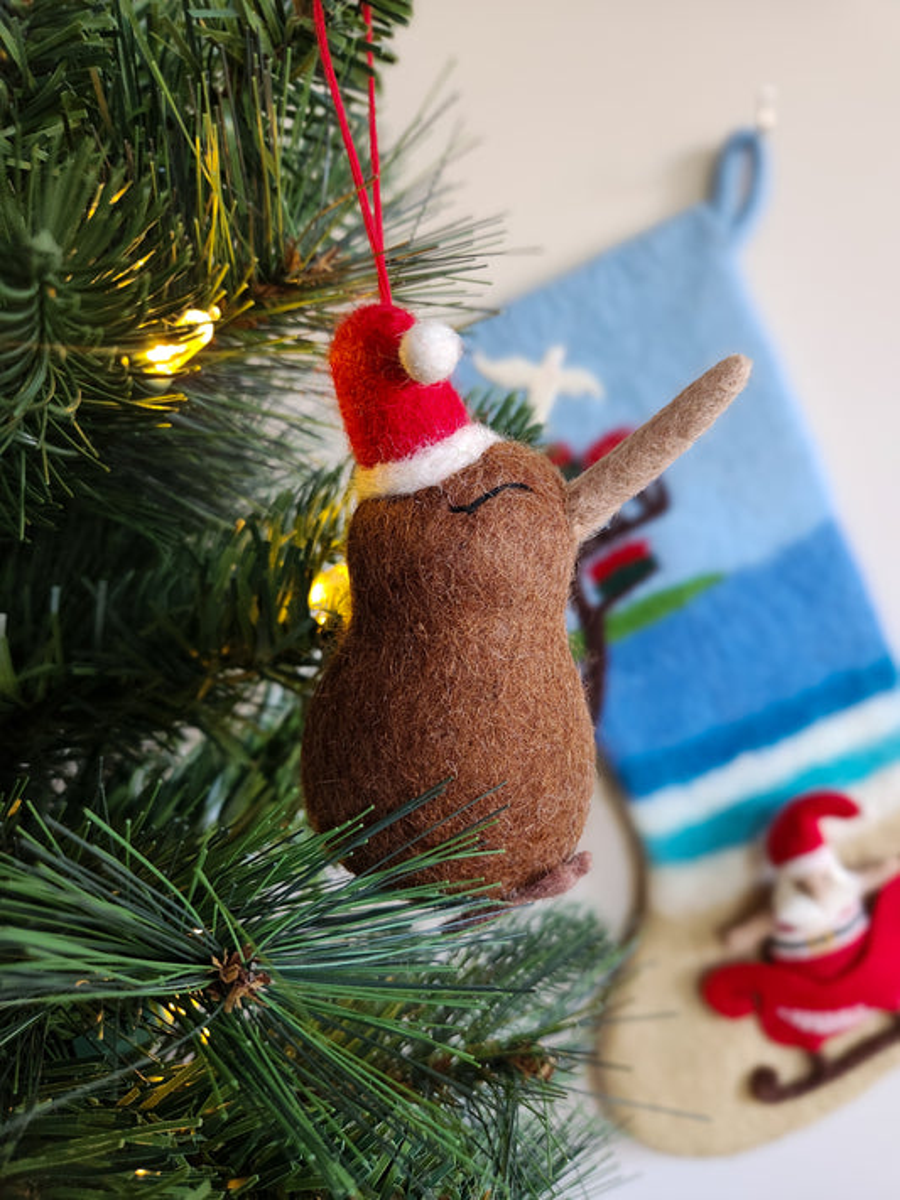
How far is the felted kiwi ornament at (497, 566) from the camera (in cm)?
26.0
